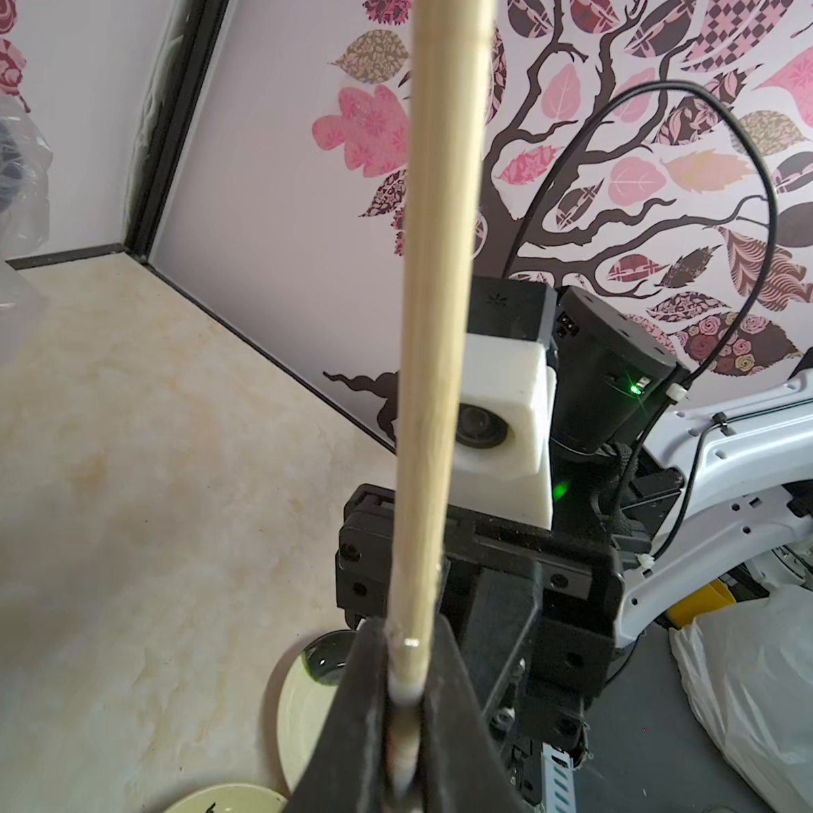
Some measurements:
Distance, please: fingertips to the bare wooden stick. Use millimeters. 54 mm
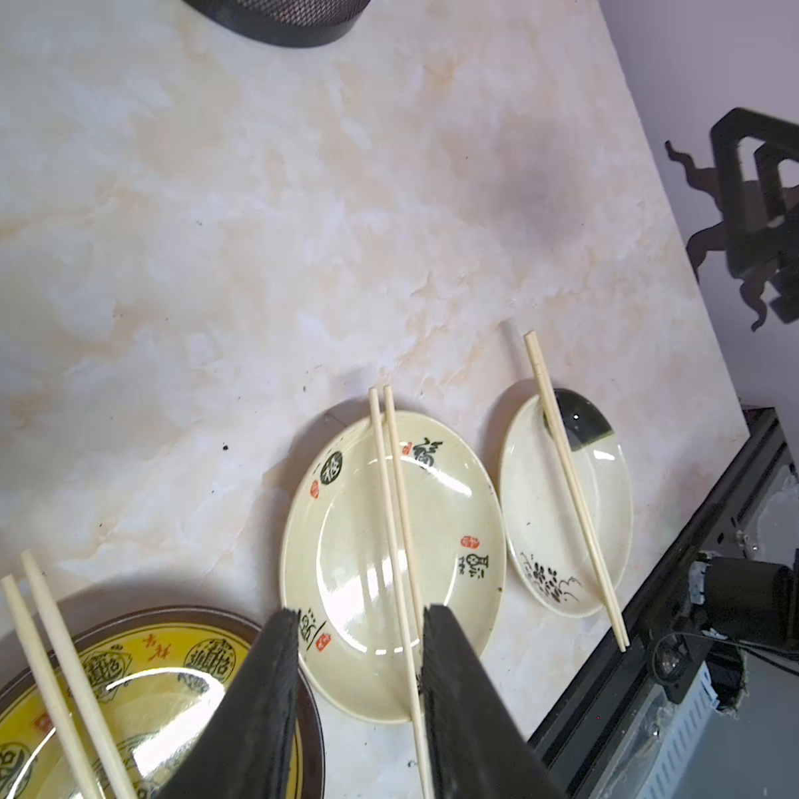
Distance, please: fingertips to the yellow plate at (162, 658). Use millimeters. 142 mm
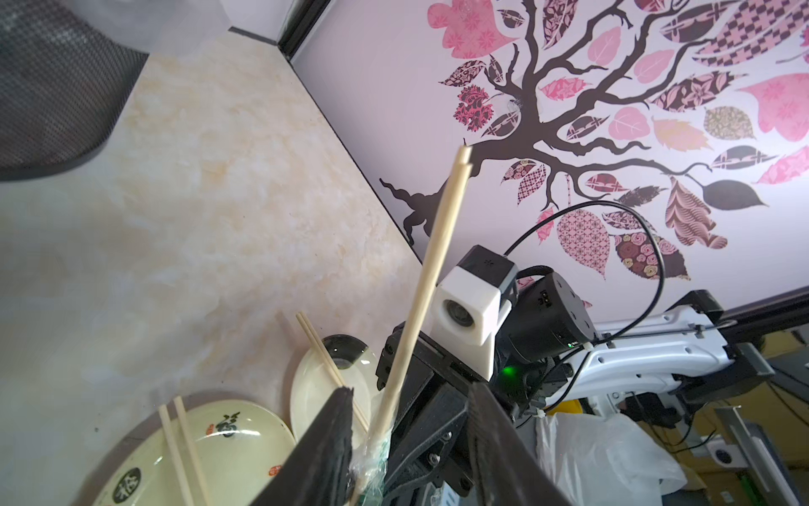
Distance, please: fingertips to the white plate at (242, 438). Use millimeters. 259 mm
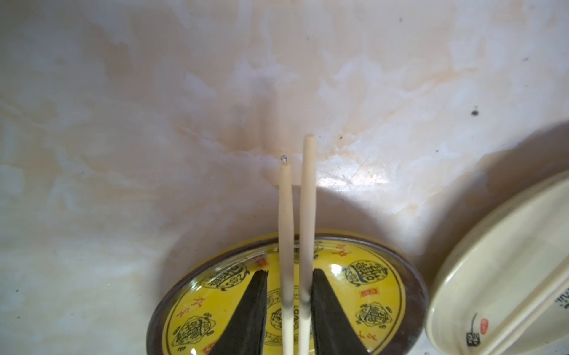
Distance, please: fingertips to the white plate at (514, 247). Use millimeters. 142 mm
